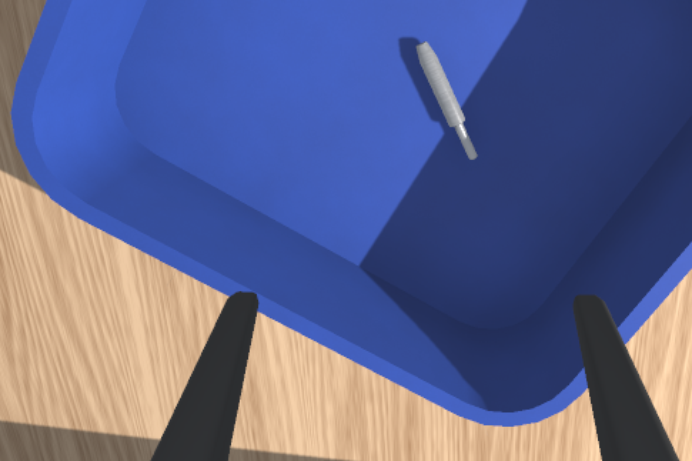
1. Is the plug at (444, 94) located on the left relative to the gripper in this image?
Nope.
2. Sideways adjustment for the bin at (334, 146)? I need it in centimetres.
left by 3.6
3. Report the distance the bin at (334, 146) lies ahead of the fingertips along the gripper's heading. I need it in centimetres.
15.3
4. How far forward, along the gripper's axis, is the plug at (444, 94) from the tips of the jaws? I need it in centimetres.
15.5
